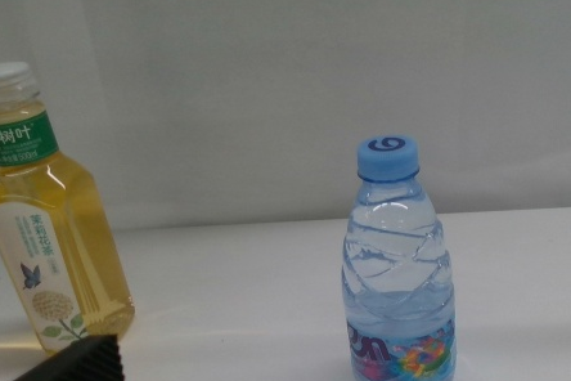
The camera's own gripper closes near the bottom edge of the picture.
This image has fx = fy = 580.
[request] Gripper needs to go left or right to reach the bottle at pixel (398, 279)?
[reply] right
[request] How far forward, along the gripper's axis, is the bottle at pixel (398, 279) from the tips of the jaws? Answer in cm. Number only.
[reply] 17.6
